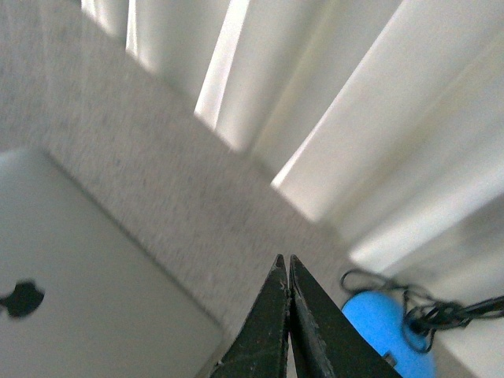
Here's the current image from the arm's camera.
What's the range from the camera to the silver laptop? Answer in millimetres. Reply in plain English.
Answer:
The silver laptop sits 289 millimetres from the camera.
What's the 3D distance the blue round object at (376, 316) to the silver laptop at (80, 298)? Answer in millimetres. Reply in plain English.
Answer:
The distance of the blue round object at (376, 316) from the silver laptop at (80, 298) is about 332 millimetres.
